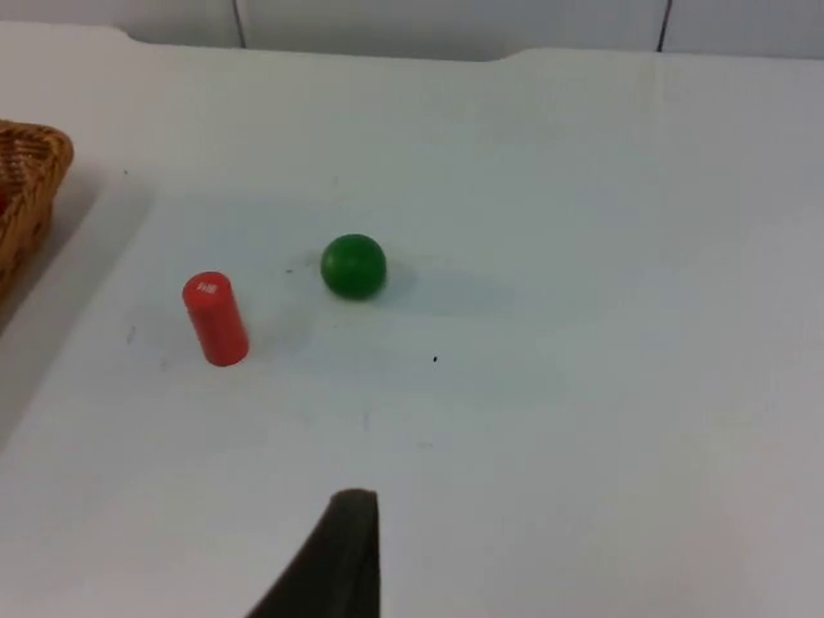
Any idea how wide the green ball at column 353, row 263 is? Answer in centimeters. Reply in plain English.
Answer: Somewhere near 4.2 cm.
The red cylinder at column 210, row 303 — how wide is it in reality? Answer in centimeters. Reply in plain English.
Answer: It measures about 2.7 cm.
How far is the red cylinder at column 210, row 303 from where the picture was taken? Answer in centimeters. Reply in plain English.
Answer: Its depth is about 45.9 cm.
